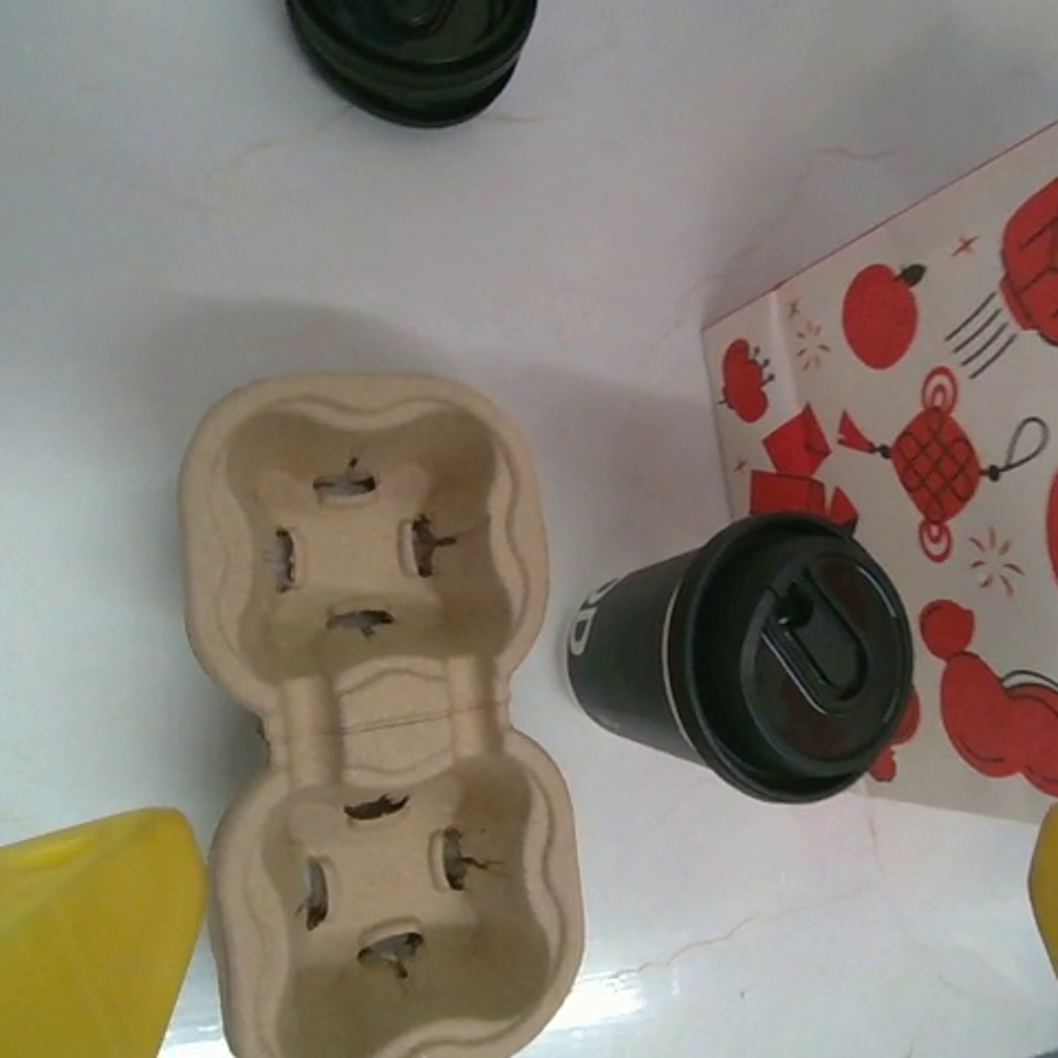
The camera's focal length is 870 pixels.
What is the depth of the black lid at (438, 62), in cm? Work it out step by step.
True span ≈ 7.3 cm
Endpoints: (311, 62), (514, 62)
Apparent span = 514 - 311 = 203 px
Depth = focal length * true span / apparent span = 870 * 7.3 / 203 = 31.3 cm
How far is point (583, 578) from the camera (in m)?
0.357
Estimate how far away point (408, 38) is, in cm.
31.5
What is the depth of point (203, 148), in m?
0.304
